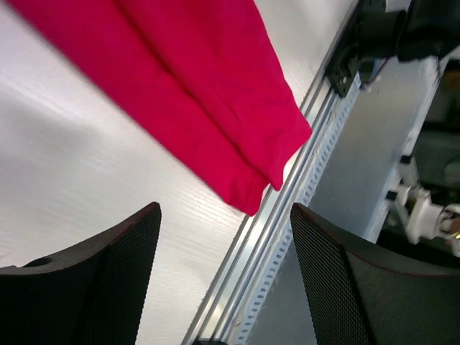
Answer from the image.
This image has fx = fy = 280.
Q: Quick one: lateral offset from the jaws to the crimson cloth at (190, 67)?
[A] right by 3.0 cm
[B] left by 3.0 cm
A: [B]
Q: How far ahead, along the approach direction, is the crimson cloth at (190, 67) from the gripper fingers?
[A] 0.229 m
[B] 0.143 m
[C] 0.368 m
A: [B]
